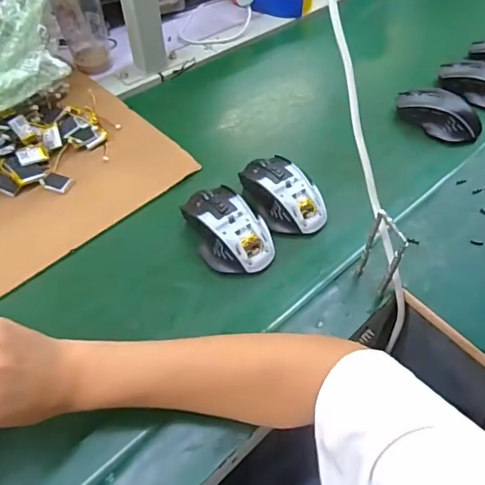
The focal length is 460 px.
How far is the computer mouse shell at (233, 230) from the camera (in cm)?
48.0
